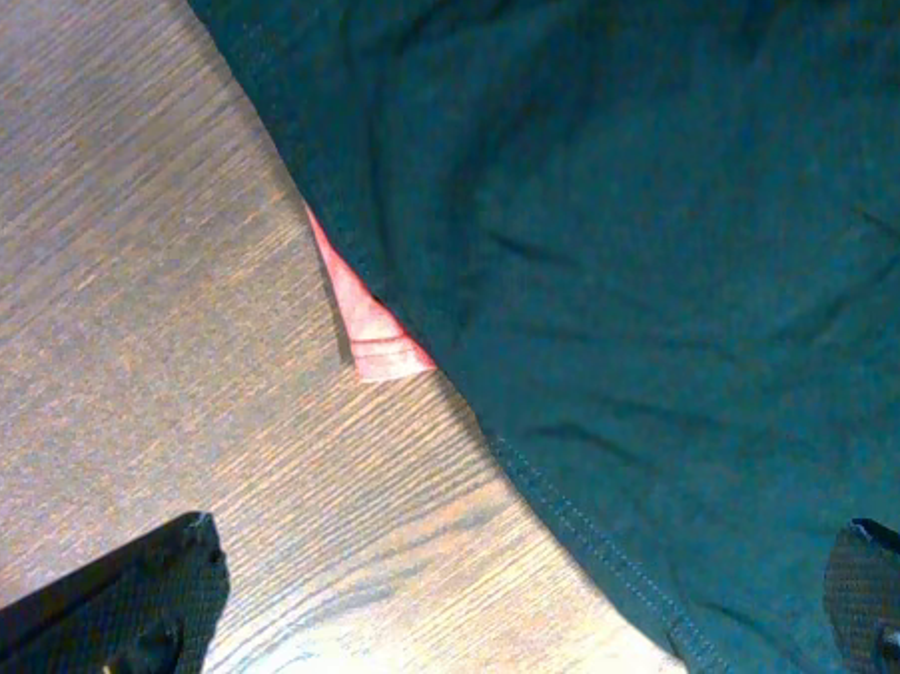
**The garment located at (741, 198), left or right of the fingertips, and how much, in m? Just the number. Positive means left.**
-0.08

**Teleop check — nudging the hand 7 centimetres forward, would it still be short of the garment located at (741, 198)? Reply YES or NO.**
YES

